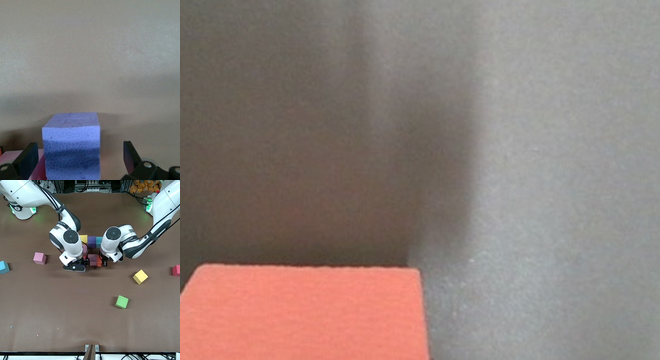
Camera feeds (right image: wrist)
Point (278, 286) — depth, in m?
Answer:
0.159 metres
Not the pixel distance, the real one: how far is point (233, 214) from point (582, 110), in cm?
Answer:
9.7 centimetres
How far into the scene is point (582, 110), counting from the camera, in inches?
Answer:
6.9 inches
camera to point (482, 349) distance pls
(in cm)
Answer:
19.1 centimetres
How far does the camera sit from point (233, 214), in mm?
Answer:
173 millimetres
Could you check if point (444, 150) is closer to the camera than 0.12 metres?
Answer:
no
